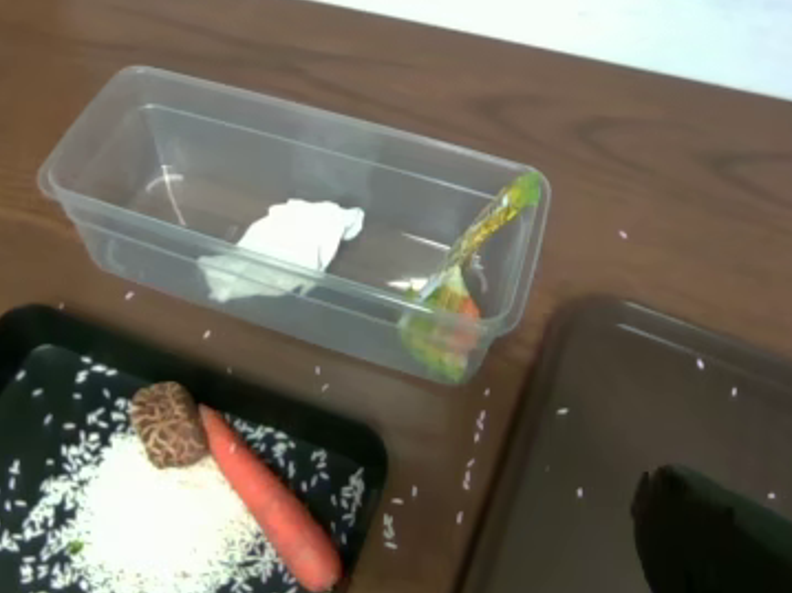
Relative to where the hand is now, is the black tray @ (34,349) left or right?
Left.

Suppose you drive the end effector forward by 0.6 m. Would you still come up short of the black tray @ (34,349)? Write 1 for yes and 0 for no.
0

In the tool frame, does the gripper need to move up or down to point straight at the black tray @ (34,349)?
Down.

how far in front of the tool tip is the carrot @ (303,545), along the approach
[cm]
21.2 cm.

